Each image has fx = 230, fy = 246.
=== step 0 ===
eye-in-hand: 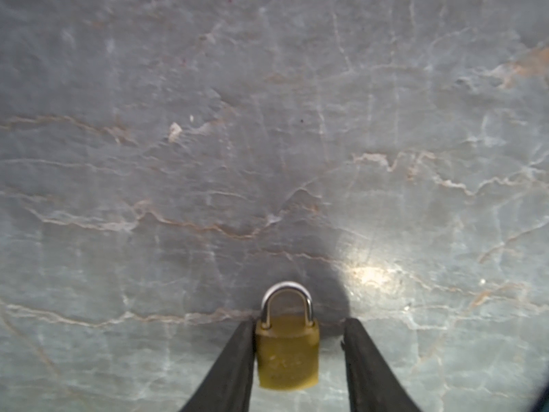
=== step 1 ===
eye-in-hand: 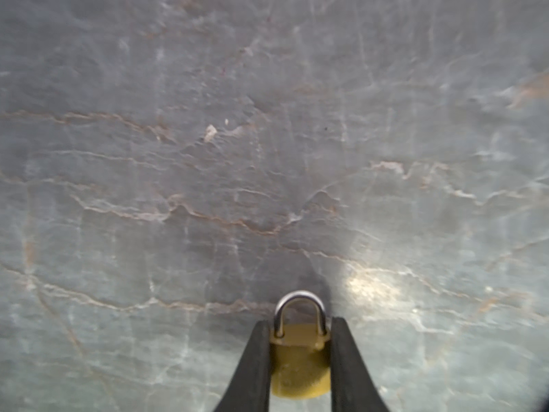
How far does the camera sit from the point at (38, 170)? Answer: around 9.6 cm
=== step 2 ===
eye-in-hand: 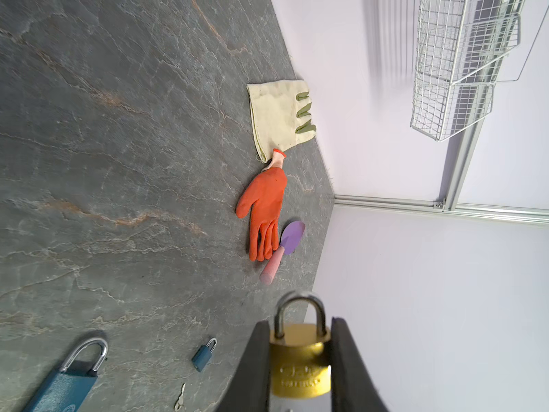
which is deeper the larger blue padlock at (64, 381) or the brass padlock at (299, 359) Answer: the larger blue padlock
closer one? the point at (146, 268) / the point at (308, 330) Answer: the point at (308, 330)
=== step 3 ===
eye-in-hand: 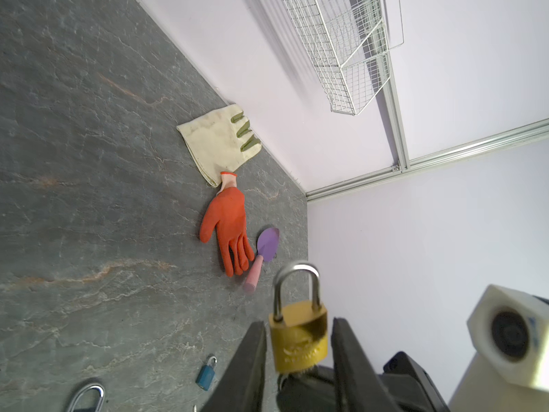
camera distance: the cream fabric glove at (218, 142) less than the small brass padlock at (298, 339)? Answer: no
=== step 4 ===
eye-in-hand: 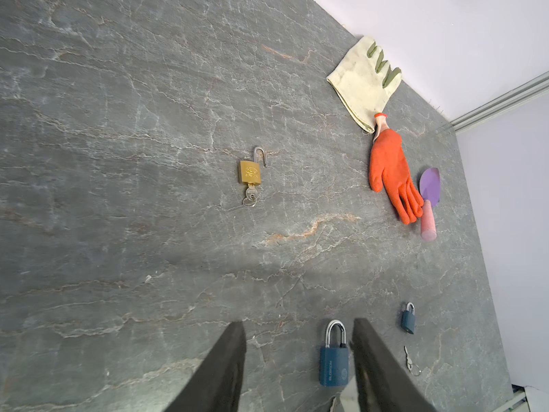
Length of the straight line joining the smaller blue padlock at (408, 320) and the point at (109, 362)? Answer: around 37.5 cm
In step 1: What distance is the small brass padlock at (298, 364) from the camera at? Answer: around 8.3 cm
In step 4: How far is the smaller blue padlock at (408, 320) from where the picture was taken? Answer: around 34.8 cm
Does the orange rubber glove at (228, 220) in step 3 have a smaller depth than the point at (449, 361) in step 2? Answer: yes
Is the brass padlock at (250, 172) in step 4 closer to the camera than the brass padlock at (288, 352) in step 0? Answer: no
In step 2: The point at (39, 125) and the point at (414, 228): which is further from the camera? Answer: the point at (414, 228)
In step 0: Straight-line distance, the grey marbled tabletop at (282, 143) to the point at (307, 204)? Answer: around 2.3 cm
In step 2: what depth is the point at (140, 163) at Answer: around 26.5 cm
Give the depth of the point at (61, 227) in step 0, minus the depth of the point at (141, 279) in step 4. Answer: -11.3 cm
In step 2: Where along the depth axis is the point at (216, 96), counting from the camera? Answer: around 34.5 cm
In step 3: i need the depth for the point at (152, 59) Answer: around 44.6 cm
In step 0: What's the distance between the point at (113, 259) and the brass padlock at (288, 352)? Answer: around 7.4 cm
